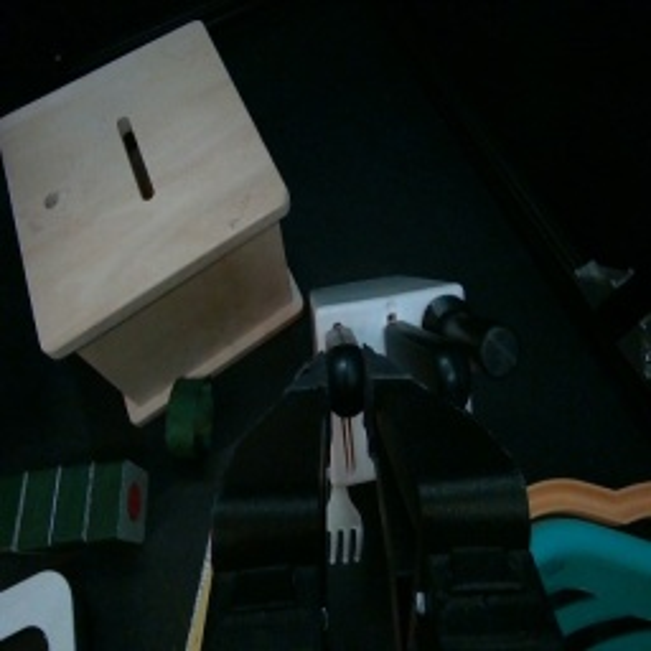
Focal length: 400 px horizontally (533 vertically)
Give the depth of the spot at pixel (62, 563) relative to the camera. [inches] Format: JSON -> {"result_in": 10.7}
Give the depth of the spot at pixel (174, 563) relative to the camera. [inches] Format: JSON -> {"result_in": 10.6}
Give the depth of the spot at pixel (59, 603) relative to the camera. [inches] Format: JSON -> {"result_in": 9.5}
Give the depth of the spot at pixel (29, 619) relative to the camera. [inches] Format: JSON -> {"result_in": 9.4}
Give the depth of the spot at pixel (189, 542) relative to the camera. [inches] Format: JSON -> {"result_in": 10.8}
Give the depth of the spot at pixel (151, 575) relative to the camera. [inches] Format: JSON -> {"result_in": 10.5}
